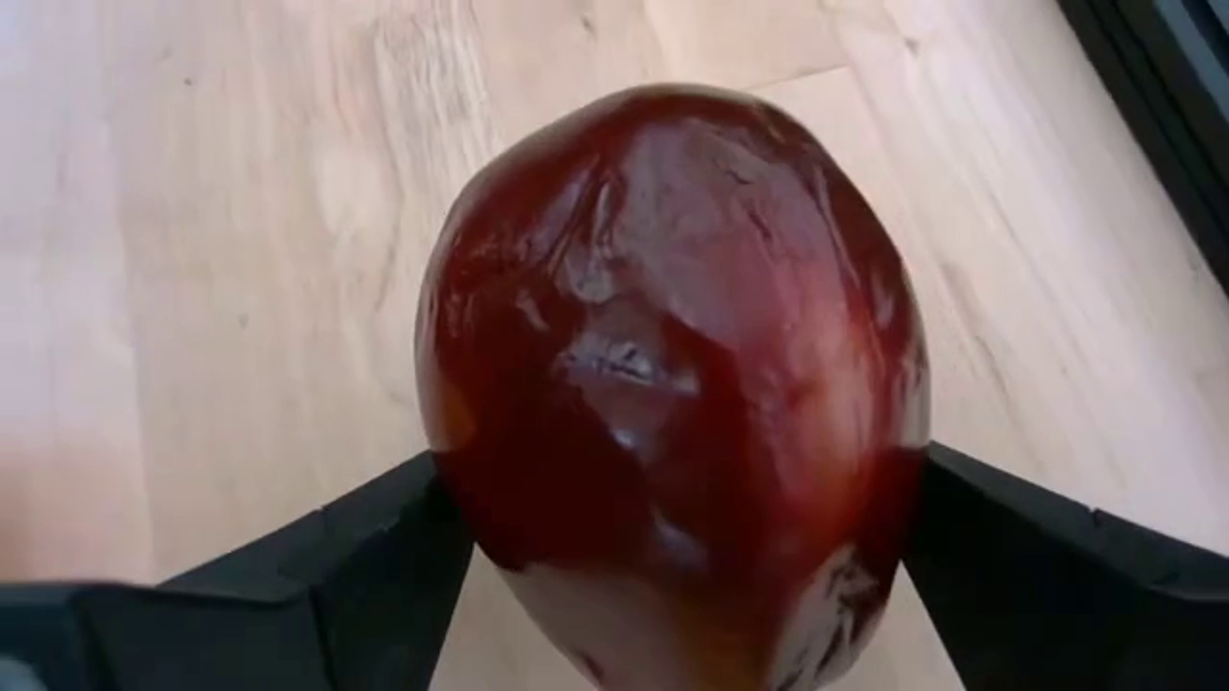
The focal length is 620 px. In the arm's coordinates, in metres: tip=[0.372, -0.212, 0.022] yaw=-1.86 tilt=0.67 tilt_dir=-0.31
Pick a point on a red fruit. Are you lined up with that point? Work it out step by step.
Red fruit: pixel (673, 352)
Going straight down, the gripper lands at: (676, 454)
Gap right in the image ≈ -0.005 m
Gap up in the image ≈ 0.004 m
Image right, in the arm's axes = (cos(yaw), sin(yaw)) = (cos(-1.86), sin(-1.86)) = (-0.285, -0.958)
Image up, in the arm's axes = (-sin(yaw), cos(yaw)) = (0.958, -0.285)
Move = gap right * image right + gap up * image up = -0.005 * (-0.285, -0.958) + 0.004 * (0.958, -0.285) = (0.005, 0.004) m
Target = tip + move = (0.372, -0.212) + (0.005, 0.004) = (0.377, -0.208) m
Length of the move = sqrt(0.005^2 + 0.004^2) = 0.006 m
Lined up (within 0.02 m)? 0.006 < 0.02, so yes
